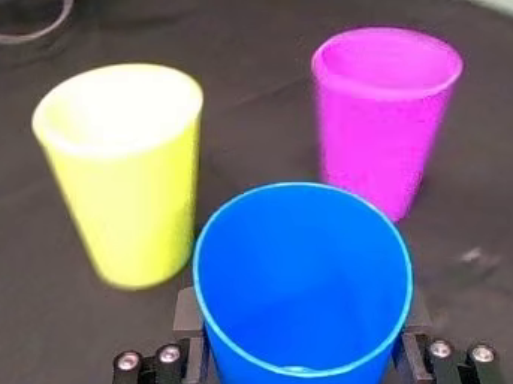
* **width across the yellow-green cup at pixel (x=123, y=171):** 5.9 centimetres
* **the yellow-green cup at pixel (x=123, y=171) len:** 9.5 centimetres
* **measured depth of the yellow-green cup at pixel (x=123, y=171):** 21.0 centimetres
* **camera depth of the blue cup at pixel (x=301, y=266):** 19.0 centimetres
